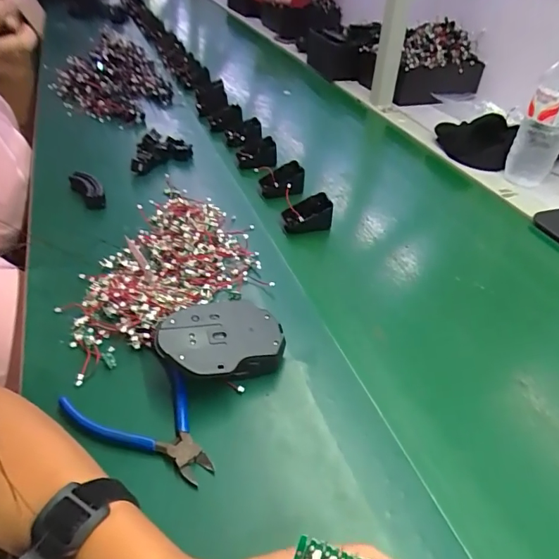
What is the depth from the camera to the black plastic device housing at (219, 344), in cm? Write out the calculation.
Edge pixels: (154, 346), (284, 335)
Real span across the line of sight ≈ 12.0 cm
Apparent span = √((284 - 154)² + (346 - 335)²) = 130 px
Focal length ≈ 450 px
Distance from the camera = focal length × real span / apparent span = 450 × 12.0 / 130 = 41.5 cm
